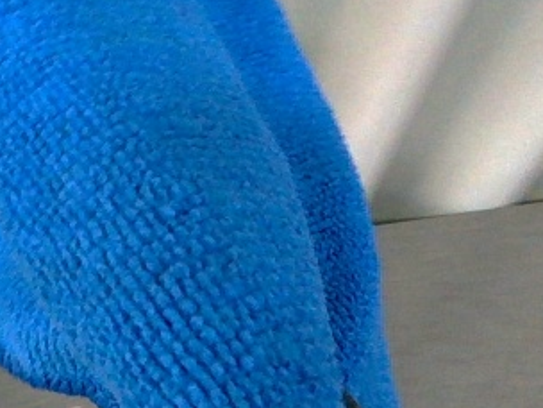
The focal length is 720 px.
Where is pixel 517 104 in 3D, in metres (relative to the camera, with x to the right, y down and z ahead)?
(0.178, -0.072, 0.544)

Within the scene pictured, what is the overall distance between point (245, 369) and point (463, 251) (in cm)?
53.6

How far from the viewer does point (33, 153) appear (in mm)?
91

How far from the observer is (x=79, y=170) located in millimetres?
87

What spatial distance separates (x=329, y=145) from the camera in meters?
0.164

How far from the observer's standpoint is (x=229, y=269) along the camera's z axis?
78 mm

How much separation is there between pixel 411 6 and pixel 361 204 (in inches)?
11.49

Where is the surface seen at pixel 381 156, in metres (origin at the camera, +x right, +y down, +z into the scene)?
(0.075, -0.033, 0.511)

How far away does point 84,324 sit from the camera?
77 mm

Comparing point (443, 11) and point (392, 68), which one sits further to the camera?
point (392, 68)

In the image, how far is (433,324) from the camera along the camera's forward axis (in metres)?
0.520

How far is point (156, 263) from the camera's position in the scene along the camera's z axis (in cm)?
7.7

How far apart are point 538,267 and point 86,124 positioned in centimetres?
55.5

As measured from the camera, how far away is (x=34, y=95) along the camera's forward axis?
9.6cm

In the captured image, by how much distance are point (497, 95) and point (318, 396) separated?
50.8 cm

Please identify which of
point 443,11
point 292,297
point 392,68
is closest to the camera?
point 292,297

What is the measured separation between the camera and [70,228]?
3.26 inches

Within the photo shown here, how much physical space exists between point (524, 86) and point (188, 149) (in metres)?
0.488

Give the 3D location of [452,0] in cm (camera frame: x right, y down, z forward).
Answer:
(10.0, -11.2, 41.2)

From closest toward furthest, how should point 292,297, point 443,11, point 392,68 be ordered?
1. point 292,297
2. point 443,11
3. point 392,68

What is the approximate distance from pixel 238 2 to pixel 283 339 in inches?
4.76
